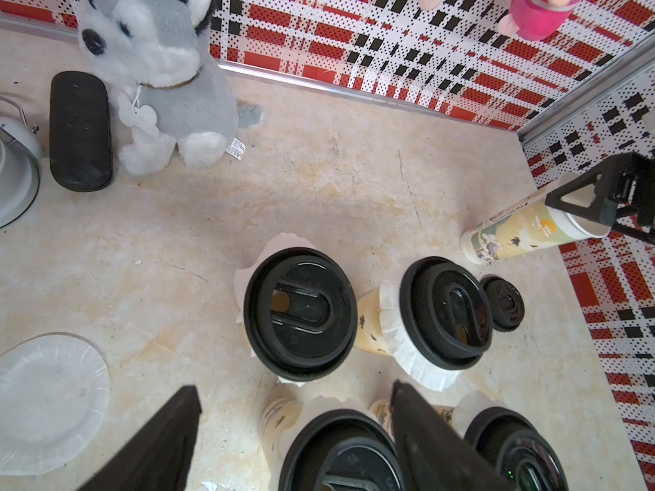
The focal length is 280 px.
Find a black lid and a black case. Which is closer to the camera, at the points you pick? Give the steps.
Black lid: at (299, 299), depth ≈ 19.6 cm
Black case: at (81, 145), depth ≈ 33.3 cm
Comparison: 19.6 < 33.3
Closer: black lid
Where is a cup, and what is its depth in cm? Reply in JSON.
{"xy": [529, 227], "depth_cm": 38.9}
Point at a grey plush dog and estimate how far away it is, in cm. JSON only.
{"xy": [144, 39], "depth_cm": 23.9}
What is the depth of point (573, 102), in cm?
61.4
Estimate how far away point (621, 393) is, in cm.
54.4
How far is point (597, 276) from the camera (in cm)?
58.2
